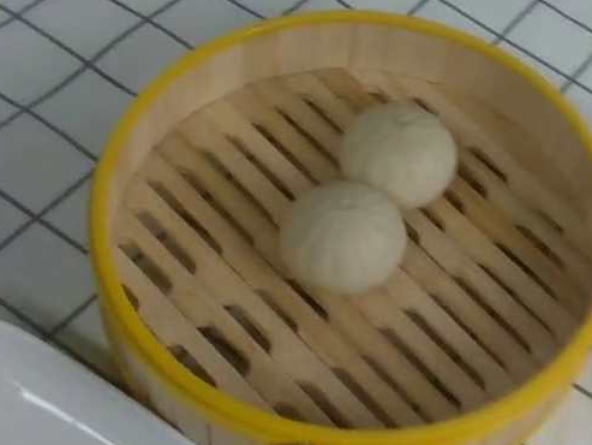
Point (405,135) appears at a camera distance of 18.8 inches.
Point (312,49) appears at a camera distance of 20.9 inches.
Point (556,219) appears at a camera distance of 19.6 inches.
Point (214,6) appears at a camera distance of 23.5 inches.
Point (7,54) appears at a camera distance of 22.8 inches.
